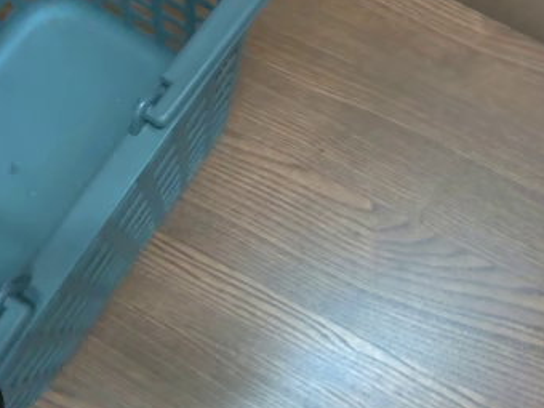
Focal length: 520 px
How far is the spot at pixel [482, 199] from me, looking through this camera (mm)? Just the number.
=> 520
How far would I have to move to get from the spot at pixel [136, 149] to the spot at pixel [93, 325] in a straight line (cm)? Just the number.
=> 30.1
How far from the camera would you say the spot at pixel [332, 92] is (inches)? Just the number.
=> 21.3
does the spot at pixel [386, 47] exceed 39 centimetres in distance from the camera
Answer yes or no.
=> yes
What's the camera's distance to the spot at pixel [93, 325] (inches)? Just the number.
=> 18.4
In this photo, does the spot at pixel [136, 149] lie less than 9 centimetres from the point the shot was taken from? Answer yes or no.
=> no
